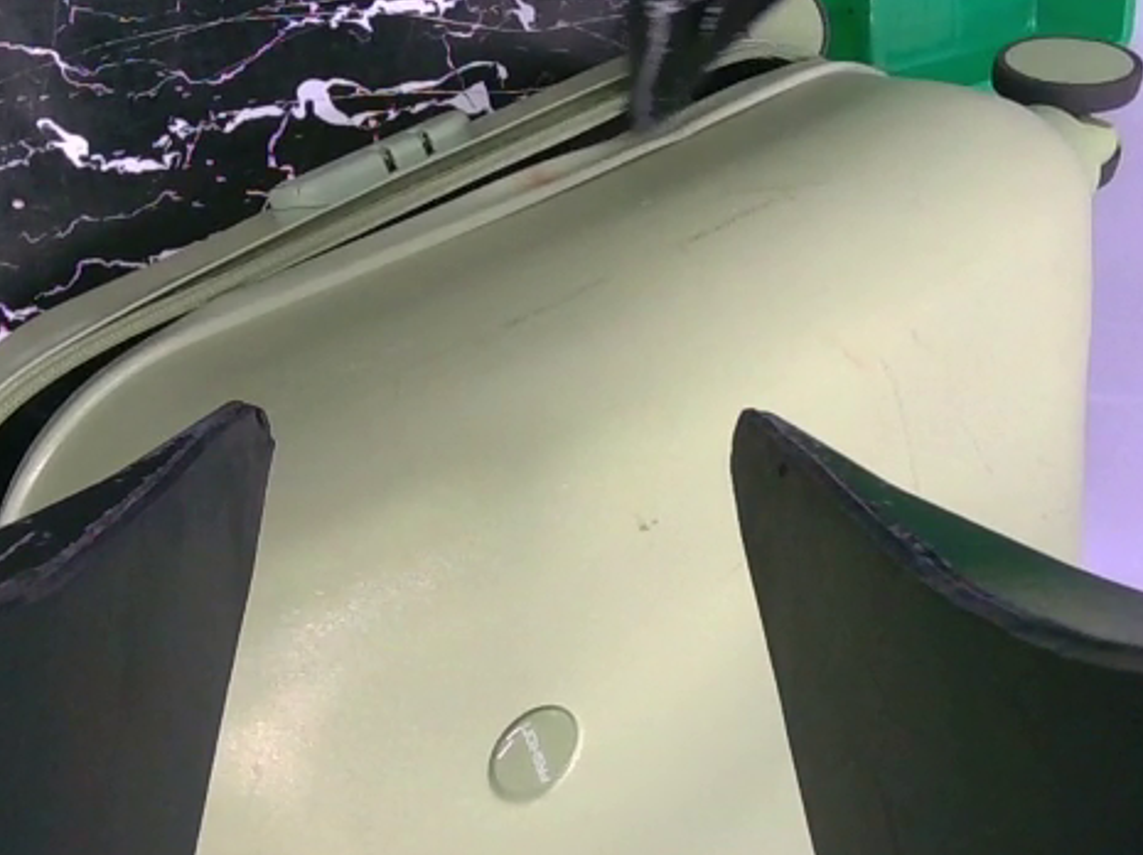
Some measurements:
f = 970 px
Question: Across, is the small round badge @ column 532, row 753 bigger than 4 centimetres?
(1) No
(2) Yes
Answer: (1)

